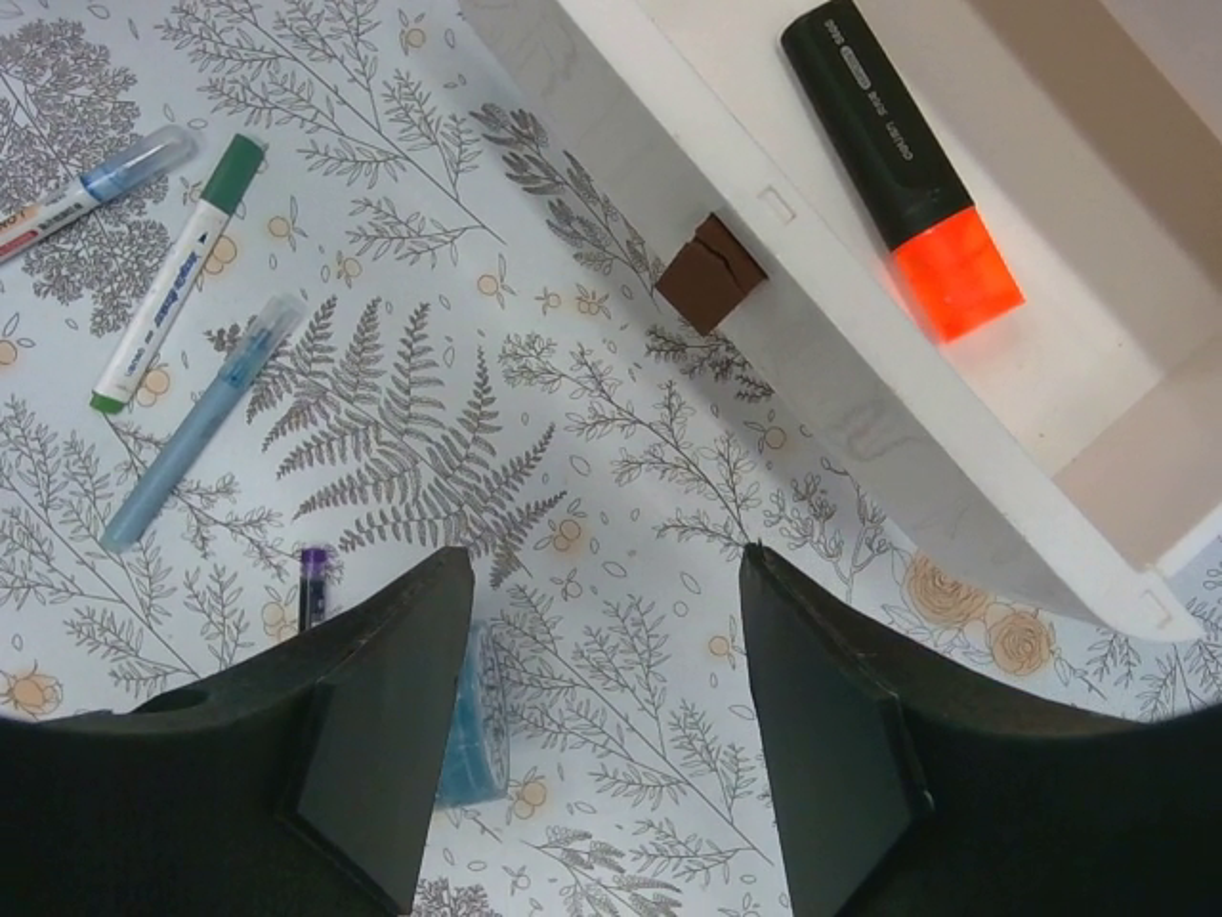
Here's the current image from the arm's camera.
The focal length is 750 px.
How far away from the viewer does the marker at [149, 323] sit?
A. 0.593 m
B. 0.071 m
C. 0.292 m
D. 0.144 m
C. 0.292 m
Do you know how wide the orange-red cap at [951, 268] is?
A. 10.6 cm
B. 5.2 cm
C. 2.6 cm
C. 2.6 cm
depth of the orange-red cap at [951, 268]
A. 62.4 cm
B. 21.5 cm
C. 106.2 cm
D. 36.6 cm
B. 21.5 cm
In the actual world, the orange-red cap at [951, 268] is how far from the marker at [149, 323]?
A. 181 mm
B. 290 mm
B. 290 mm
